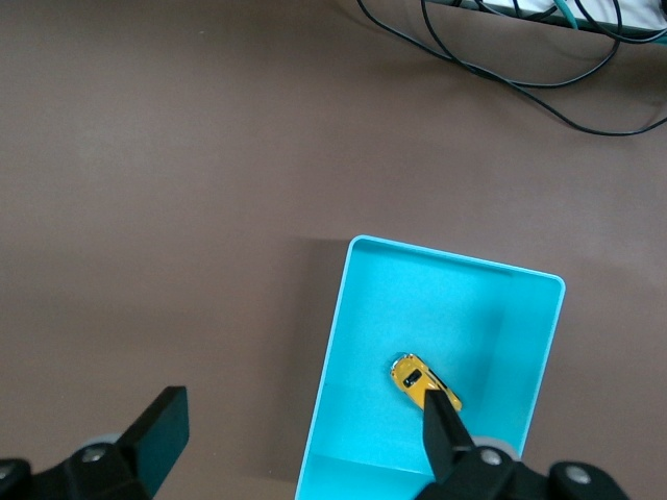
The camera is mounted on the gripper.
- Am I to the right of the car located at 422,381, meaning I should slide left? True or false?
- false
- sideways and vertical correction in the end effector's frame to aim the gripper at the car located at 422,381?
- 11.9 cm right, 13.5 cm down
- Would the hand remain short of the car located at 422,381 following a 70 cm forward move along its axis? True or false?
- false
